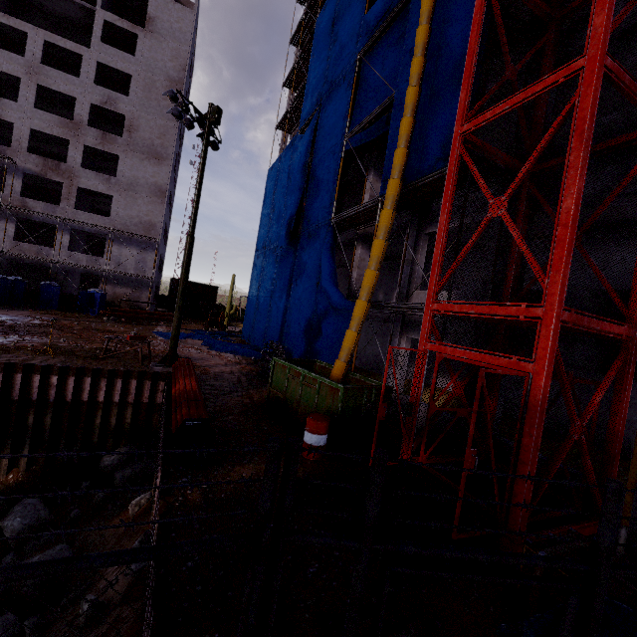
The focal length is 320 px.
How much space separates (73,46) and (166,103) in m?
8.32

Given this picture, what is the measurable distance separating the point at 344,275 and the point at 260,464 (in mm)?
20452

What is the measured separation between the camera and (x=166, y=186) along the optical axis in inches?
1314

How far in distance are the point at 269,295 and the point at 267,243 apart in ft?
17.4

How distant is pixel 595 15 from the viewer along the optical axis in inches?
195

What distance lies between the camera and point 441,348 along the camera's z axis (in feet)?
22.2

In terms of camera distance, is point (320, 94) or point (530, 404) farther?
point (320, 94)

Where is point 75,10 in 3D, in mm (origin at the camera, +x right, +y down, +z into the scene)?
(-23185, -29348, 30344)

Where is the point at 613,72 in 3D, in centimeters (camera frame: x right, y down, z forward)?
(467, -389, 504)

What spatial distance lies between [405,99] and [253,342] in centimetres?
1954

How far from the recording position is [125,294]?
32.6 m

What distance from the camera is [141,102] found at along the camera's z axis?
31.9m

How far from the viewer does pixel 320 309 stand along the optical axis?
1467cm

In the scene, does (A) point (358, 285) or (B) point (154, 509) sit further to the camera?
(A) point (358, 285)

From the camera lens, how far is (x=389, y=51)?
44.6 feet

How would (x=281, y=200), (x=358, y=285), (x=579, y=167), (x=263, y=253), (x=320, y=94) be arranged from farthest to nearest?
(x=263, y=253) → (x=281, y=200) → (x=320, y=94) → (x=358, y=285) → (x=579, y=167)

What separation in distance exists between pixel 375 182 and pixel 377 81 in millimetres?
4198

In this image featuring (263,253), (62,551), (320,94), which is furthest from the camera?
(263,253)

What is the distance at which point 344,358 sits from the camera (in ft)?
32.0

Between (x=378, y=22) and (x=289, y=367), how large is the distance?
603 inches

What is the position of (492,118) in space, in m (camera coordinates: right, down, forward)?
(3.51, -4.04, 6.45)

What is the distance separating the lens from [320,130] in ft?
60.6

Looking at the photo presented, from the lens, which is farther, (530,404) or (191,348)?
(191,348)
